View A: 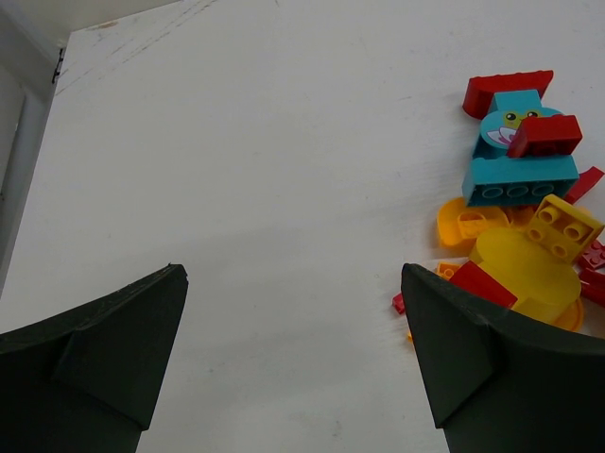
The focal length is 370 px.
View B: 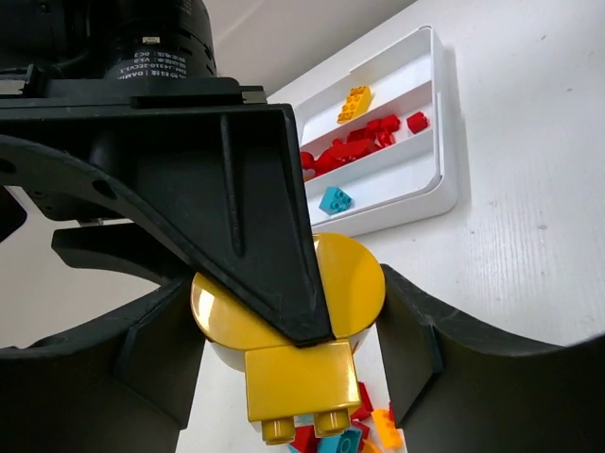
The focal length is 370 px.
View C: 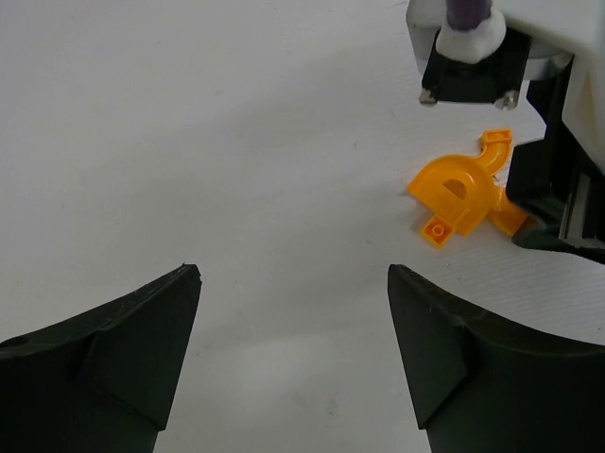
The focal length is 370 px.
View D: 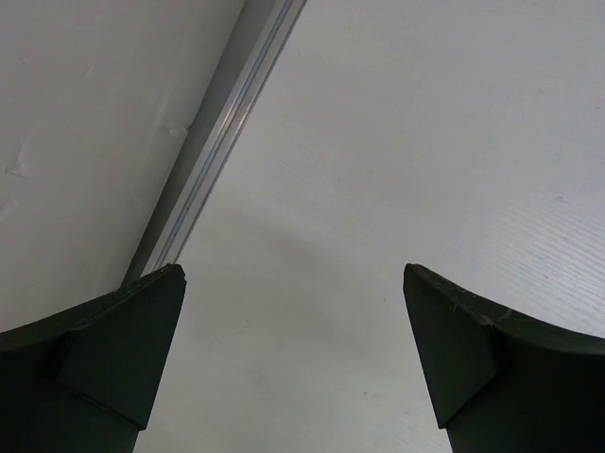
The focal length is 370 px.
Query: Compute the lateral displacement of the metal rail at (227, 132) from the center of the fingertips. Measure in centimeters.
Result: 7.1 centimeters left.
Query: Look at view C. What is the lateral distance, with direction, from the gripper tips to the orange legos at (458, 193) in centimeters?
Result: 10.1 centimeters right.
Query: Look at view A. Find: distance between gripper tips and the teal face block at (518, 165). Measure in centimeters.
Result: Roughly 18.3 centimeters.
